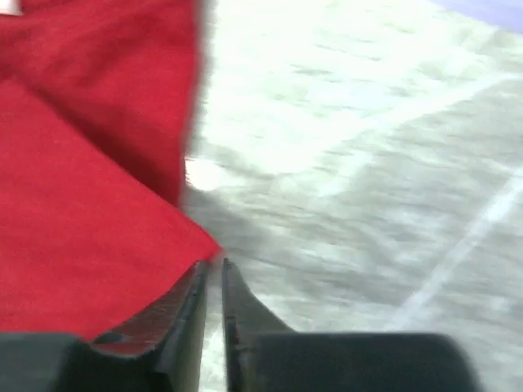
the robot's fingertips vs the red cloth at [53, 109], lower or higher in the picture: lower
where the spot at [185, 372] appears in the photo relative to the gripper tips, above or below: below
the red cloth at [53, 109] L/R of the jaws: left
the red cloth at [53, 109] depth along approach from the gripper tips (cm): 10.6
